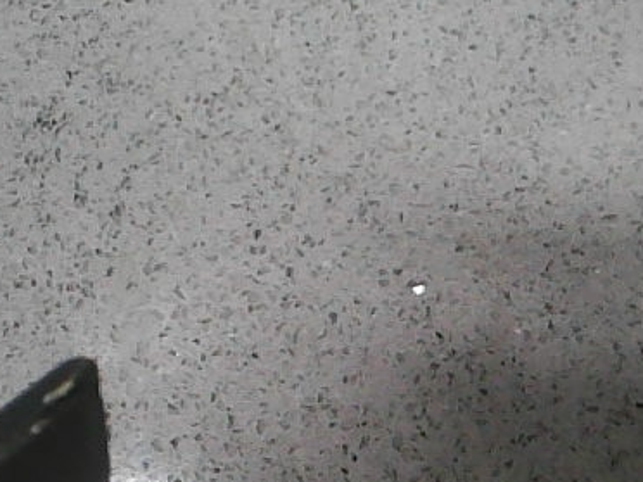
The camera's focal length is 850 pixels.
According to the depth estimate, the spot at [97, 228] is 256 millimeters from the camera.
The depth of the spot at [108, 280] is 253 millimeters.
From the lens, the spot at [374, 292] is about 250 millimeters away.
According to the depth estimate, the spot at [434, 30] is 265 millimeters from the camera.
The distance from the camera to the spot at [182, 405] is 246 millimeters.
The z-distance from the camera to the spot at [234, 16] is 268 millimeters.
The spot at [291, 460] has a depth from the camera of 242 millimeters.
